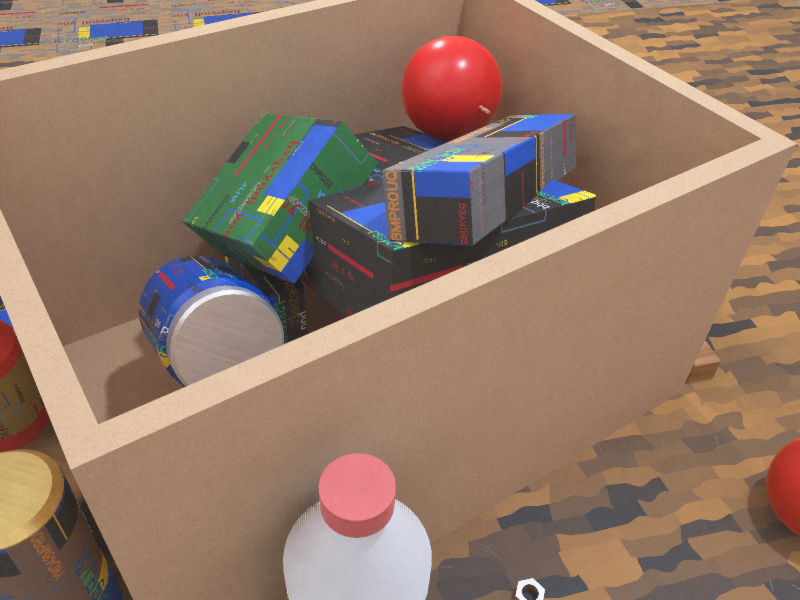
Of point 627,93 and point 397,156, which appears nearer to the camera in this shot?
point 627,93

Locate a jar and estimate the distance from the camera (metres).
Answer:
[205,318], 0.425 metres

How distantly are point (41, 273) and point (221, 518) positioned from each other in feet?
0.970

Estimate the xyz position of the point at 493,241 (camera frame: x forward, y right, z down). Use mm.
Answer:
(418, 52, -33)

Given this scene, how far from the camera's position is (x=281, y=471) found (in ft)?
1.065

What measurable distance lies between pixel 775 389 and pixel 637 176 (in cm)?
21.1

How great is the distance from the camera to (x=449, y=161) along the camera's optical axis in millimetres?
384

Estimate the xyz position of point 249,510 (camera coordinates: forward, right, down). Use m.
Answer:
(0.329, -0.066, 0.093)

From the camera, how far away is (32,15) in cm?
262.4

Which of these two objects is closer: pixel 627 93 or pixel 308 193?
pixel 308 193

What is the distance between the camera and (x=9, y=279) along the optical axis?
31.6cm

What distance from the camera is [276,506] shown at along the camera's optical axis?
340mm

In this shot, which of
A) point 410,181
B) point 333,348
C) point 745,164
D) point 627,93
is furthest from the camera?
point 627,93

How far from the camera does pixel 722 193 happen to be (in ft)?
1.323

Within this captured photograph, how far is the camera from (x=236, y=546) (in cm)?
34.2

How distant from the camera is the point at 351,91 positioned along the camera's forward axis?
58.5 cm

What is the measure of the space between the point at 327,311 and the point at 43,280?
21.3cm

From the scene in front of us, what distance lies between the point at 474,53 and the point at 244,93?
166mm
